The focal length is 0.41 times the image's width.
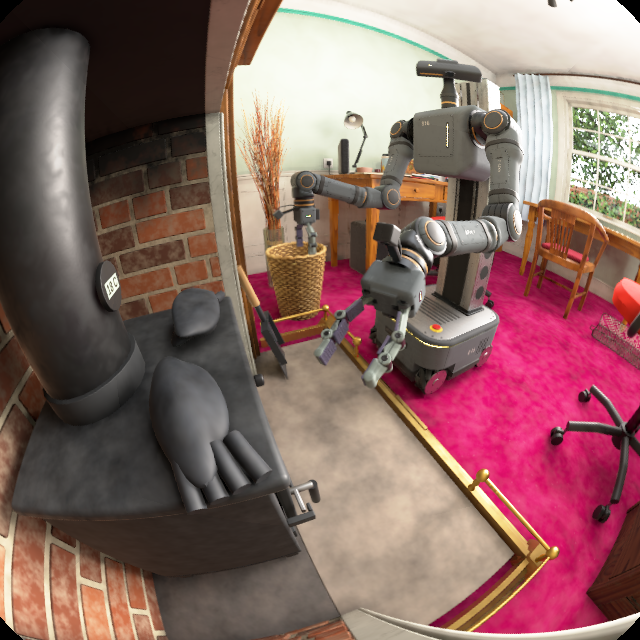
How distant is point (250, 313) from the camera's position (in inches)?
39.95

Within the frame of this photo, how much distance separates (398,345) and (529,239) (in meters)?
2.660

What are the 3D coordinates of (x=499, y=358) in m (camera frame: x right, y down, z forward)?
(0.877, 0.188, 1.071)

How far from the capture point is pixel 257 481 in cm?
17.6

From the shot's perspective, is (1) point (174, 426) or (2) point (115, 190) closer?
(1) point (174, 426)

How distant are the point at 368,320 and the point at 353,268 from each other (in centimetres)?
79.6

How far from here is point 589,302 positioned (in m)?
1.607

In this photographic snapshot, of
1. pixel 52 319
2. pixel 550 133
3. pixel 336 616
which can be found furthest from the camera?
pixel 550 133

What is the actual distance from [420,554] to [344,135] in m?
2.533

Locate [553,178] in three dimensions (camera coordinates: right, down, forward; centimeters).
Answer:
(277.4, -168.1, 191.5)

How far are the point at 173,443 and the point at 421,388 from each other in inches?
35.03

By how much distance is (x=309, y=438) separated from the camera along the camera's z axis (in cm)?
75.8

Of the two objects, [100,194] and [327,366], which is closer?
[100,194]

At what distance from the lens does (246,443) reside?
0.638 feet

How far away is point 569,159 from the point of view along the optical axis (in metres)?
1.636

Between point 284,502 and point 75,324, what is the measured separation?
0.342 m

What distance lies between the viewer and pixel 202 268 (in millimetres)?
731

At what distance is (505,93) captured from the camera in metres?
1.917

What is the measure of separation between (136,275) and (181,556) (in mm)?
725

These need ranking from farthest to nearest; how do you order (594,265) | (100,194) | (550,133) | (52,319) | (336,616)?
(550,133)
(594,265)
(100,194)
(336,616)
(52,319)

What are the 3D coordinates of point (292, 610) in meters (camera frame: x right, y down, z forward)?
(-0.059, 0.628, 0.314)

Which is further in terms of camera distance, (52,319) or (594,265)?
(594,265)

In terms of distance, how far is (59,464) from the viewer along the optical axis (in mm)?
153
